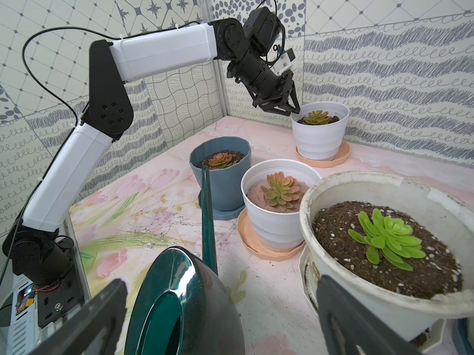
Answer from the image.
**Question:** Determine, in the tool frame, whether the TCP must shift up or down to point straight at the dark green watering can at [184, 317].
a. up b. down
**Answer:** b. down

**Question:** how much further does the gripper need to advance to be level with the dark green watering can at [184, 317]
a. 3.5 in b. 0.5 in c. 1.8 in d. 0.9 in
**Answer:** c. 1.8 in

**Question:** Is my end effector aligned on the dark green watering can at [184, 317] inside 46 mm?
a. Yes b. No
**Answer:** b. No

